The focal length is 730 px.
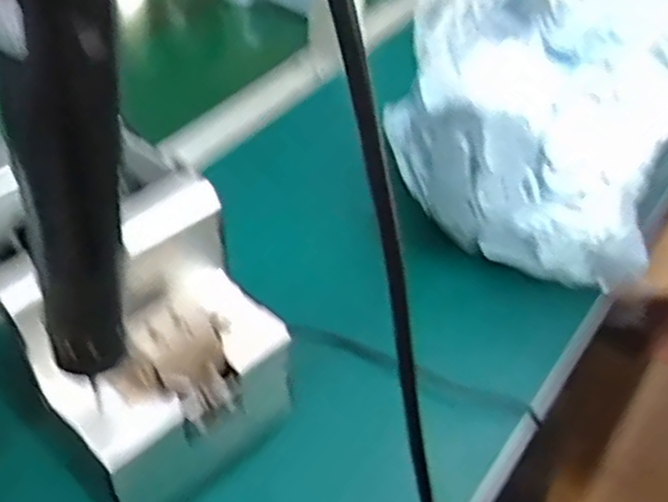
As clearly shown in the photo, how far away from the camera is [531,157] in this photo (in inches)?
19.50

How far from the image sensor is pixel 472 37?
0.51 meters

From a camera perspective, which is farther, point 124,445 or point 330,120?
point 330,120

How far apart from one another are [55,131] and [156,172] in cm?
19.1

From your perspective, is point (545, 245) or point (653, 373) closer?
point (545, 245)

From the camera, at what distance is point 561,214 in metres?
0.52

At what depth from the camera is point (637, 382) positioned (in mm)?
829

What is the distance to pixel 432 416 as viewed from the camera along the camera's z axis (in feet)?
1.56

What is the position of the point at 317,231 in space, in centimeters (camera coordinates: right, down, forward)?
(-1.8, -2.1, 79.3)

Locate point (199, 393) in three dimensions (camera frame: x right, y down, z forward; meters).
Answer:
(-0.070, 0.074, 0.372)

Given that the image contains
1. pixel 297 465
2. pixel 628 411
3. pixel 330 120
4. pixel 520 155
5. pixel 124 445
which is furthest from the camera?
pixel 628 411

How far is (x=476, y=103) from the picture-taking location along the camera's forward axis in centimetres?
48.7

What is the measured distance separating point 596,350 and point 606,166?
39.1 cm

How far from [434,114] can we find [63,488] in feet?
1.09

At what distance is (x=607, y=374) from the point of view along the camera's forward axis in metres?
0.83

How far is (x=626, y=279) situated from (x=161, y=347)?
1.161 feet

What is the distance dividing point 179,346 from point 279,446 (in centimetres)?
10.6

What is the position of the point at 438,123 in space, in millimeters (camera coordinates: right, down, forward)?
(71, -86, 508)

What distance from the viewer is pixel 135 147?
42.3 cm

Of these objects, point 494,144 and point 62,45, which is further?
point 494,144

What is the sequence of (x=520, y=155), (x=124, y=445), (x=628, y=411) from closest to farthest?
(x=124, y=445), (x=520, y=155), (x=628, y=411)

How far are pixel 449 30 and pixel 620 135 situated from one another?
5.42 inches

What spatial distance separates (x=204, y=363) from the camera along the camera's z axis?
1.231ft
